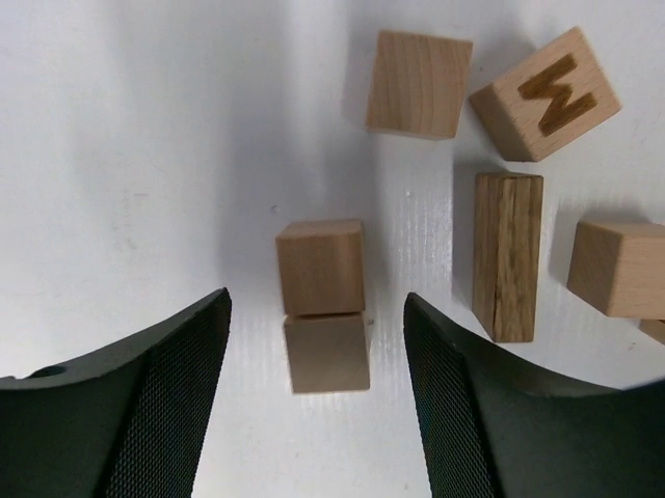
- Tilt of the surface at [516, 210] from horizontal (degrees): 0°
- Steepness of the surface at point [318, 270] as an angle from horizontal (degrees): 6°
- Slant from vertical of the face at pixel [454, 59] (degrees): 88°
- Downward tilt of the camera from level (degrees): 76°
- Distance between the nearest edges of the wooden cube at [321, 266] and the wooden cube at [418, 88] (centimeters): 3.3 cm
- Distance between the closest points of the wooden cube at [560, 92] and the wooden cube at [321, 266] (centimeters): 5.7 cm
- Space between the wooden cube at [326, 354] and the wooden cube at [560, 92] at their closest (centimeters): 7.6 cm
